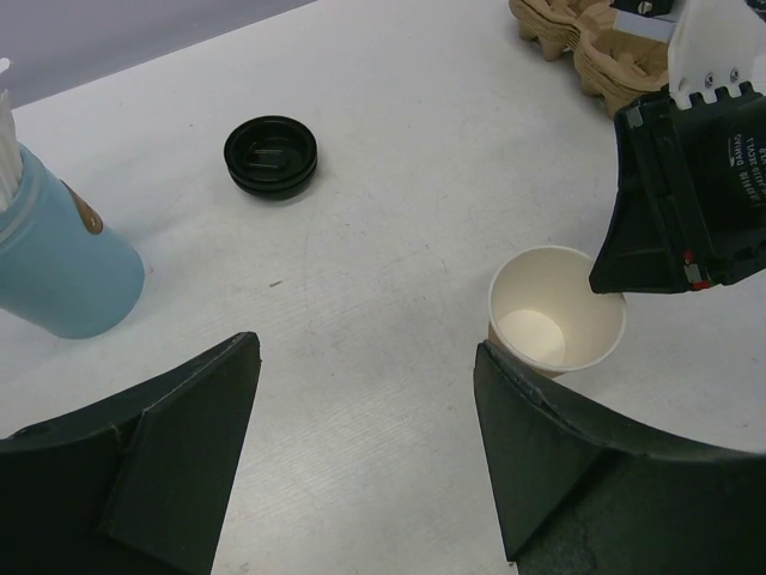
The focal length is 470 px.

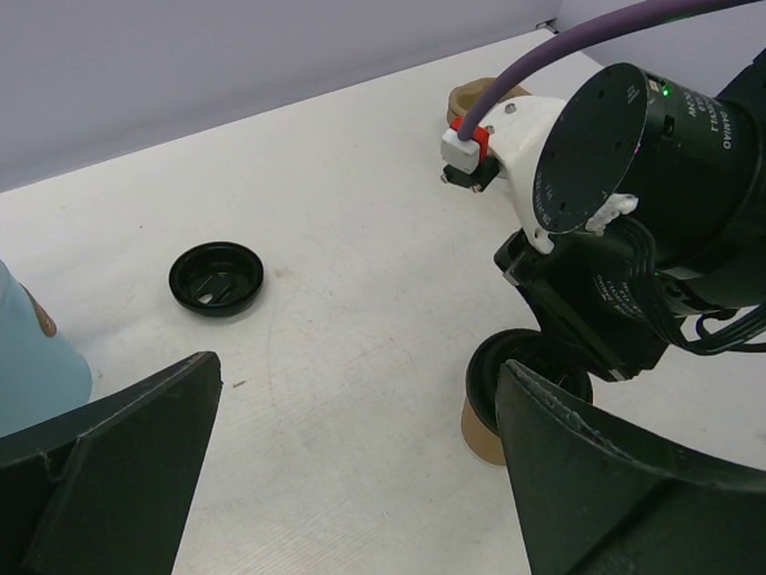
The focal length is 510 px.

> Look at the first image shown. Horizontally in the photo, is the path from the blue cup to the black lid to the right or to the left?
right
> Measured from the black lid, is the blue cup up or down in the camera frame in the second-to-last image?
down
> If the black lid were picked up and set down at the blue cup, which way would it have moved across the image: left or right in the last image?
left
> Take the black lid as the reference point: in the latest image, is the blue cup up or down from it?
down
